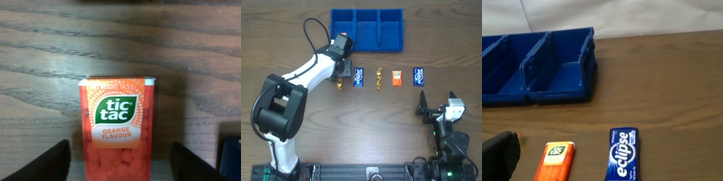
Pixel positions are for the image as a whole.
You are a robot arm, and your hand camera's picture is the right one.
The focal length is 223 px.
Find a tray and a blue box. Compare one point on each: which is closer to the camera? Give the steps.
Tray: at (510, 70), depth ≈ 48.3 cm
Blue box: at (622, 155), depth ≈ 26.4 cm
Comparison: 26.4 < 48.3
Closer to the camera: blue box
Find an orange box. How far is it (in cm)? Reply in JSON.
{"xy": [555, 160], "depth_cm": 27.5}
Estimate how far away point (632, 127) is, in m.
0.333
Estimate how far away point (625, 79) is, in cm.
44.7
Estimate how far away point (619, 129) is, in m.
0.300
